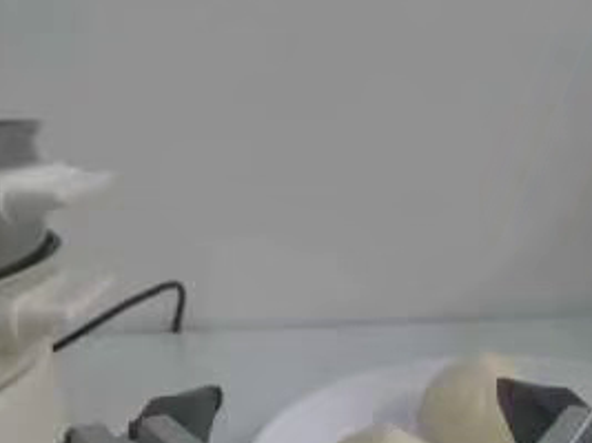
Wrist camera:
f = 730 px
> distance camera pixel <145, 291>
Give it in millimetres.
735mm
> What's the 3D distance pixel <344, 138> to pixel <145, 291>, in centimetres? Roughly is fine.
25cm
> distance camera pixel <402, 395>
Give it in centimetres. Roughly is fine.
51cm
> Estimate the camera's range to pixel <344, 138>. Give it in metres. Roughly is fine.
0.70m
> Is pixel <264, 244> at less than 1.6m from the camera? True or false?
True
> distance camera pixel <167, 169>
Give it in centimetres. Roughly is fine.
71cm
